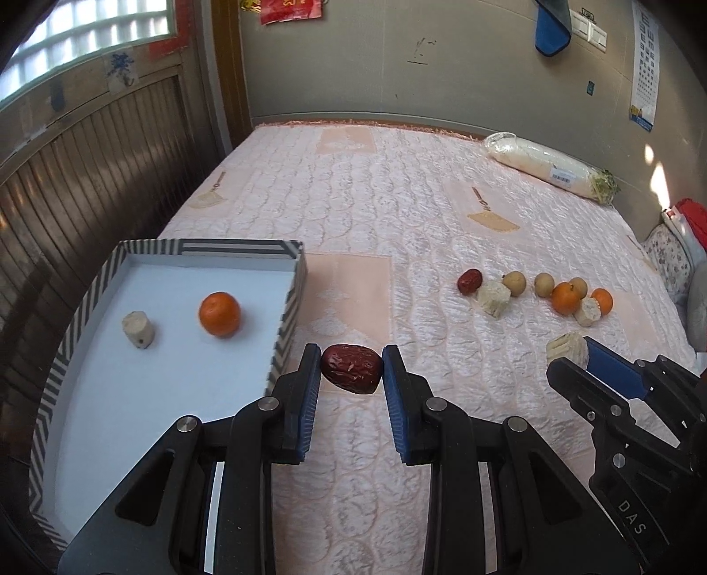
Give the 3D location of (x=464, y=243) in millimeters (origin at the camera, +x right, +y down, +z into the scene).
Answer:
(125, -50, 277)

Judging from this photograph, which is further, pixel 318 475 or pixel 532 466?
pixel 318 475

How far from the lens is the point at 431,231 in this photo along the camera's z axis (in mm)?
285

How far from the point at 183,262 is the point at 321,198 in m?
0.180

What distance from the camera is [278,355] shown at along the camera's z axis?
0.528 ft

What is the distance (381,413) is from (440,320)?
0.299 feet

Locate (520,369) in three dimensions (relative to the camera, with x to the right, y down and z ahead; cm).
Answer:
(14.0, 6.5, 18.4)

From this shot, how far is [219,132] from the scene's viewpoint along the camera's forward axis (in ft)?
1.873

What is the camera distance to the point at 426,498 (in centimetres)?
13.0

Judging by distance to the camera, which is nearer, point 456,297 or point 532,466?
point 532,466

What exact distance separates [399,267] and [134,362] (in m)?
0.259

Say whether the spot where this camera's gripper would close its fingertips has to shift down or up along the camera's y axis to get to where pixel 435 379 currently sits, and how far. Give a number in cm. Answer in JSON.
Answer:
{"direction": "down", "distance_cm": 3.0}

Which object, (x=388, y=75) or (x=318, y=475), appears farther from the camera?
(x=388, y=75)

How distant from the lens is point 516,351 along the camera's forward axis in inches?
7.65

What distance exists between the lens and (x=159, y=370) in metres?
0.176

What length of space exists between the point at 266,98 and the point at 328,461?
0.819 metres

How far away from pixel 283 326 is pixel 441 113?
2.396 feet

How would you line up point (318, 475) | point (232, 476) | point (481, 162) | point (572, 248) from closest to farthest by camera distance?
point (232, 476)
point (318, 475)
point (572, 248)
point (481, 162)

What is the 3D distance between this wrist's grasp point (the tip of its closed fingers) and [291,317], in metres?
0.074

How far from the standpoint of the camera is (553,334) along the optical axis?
0.666 ft

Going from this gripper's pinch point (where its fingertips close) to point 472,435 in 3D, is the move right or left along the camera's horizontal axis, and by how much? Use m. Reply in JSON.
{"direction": "right", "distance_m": 0.034}

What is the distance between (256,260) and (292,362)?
100 millimetres

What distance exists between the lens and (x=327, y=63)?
52.4 centimetres

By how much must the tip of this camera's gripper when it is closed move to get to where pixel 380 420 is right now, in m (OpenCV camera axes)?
(0.020, 0.052, 0.034)

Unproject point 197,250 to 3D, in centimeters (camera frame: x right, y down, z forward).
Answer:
(-14.4, -3.7, 22.9)

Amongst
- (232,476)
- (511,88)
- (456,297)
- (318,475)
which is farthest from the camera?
(511,88)

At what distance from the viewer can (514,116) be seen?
0.559 meters
